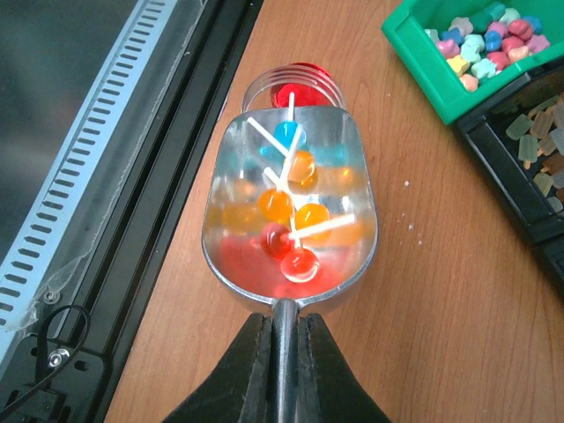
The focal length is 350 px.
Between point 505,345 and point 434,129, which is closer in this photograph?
point 505,345

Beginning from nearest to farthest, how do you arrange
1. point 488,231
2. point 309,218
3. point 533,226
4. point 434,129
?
point 309,218 → point 533,226 → point 488,231 → point 434,129

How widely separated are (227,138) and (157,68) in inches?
10.22

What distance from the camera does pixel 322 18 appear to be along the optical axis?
36.9 centimetres

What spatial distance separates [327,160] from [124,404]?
245mm

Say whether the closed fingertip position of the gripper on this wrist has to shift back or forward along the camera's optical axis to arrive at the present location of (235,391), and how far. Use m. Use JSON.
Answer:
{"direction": "back", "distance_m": 0.040}

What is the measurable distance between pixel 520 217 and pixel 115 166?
348 mm

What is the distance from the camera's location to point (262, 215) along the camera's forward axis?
12.6 cm

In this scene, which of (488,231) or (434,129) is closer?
(488,231)

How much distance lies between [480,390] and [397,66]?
0.999 ft

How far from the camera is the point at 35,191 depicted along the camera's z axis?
30.3 cm

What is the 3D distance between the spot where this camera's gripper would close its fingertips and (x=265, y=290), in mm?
16

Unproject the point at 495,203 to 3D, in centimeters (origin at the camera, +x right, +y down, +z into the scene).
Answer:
(19.5, -0.7, 31.3)

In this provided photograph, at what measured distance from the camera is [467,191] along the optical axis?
1.035 feet

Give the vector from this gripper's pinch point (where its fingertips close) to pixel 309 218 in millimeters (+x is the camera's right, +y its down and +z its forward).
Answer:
(9, -31, 29)

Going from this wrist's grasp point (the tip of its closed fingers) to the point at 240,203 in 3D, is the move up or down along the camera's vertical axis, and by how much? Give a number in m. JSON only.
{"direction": "up", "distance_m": 0.037}

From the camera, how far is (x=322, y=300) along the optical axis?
0.324ft

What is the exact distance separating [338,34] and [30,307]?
381 mm

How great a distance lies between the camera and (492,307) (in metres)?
0.285

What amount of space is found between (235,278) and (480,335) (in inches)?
10.18

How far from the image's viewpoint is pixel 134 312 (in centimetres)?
27.7

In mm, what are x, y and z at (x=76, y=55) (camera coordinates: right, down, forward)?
(-211, -159, 350)

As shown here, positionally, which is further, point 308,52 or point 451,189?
point 308,52

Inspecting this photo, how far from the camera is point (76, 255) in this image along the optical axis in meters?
0.285

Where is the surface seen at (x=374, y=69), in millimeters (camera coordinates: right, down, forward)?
(94, -145, 352)

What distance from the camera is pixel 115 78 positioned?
34.2 centimetres

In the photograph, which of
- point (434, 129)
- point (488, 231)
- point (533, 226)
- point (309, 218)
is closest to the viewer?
point (309, 218)
